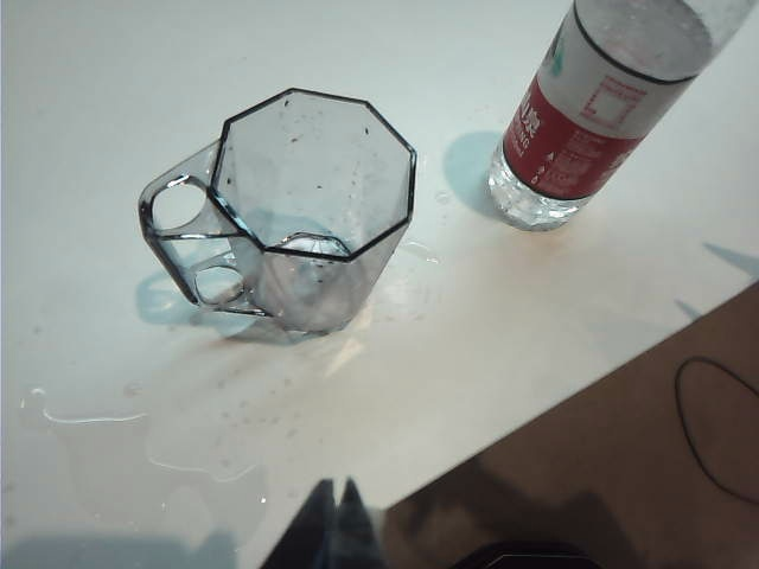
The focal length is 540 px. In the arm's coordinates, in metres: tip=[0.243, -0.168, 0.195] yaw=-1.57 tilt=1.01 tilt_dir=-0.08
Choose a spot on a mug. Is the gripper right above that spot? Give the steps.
Mug: at (314, 208)
Going straight down, the gripper lands at: (318, 547)
Error right in the image ≈ -0.016 m
Error up in the image ≈ 0.167 m
Image right, in the arm's axes = (cos(yaw), sin(yaw)) = (cos(-1.57), sin(-1.57)) = (0.001, -1.000)
Image up, in the arm's axes = (-sin(yaw), cos(yaw)) = (1.000, 0.001)
Move = error right × image right + error up × image up = -0.016 × (0.001, -1.000) + 0.167 × (1.000, 0.001) = (0.167, 0.016) m
New position = tip + move = (0.243, -0.168) + (0.167, 0.016) = (0.410, -0.152) m
Length of the move = √(0.167² + 0.016²) = 0.168 m
Lined up (within 0.02 m)? 0.168 ≥ 0.02, so no
